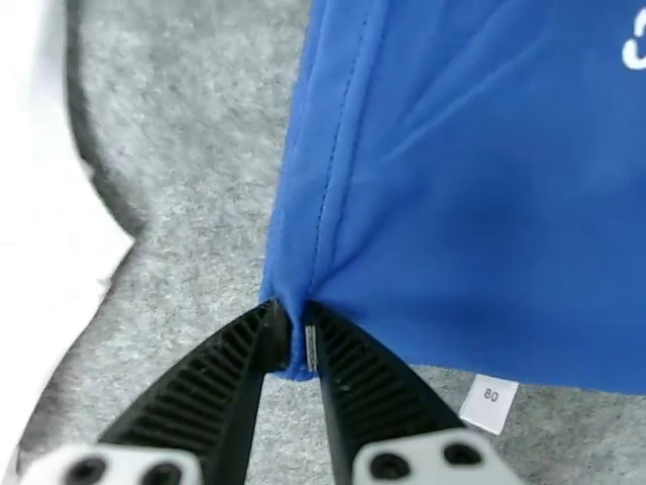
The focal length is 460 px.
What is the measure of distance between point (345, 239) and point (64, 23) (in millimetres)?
95

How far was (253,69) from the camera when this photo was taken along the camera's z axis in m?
0.126

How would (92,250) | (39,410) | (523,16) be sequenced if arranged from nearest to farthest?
(523,16), (92,250), (39,410)

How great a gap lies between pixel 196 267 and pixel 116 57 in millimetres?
68

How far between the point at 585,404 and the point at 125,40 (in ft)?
0.707

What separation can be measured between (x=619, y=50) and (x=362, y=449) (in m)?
0.117

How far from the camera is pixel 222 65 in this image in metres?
0.125

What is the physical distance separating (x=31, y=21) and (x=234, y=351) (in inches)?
3.70

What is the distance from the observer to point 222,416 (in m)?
0.086

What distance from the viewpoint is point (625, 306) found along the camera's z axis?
0.148 meters

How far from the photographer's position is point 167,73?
125 millimetres

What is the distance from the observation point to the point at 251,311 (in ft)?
0.405

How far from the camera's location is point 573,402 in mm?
191

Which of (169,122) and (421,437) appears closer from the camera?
(421,437)

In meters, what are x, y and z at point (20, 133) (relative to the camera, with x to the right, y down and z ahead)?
(-0.079, -0.028, 0.126)

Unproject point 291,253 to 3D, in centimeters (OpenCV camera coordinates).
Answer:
(-0.6, 0.5, 13.9)

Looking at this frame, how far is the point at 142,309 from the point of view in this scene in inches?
6.48

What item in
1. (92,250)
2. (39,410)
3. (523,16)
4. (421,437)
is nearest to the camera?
(421,437)

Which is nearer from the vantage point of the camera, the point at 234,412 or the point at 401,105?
the point at 234,412

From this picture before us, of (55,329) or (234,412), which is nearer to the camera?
(234,412)

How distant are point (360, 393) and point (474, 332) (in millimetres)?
77

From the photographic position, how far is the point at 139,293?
0.161 metres

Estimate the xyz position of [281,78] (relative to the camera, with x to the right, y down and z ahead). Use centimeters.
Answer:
(-0.8, -4.4, 12.7)
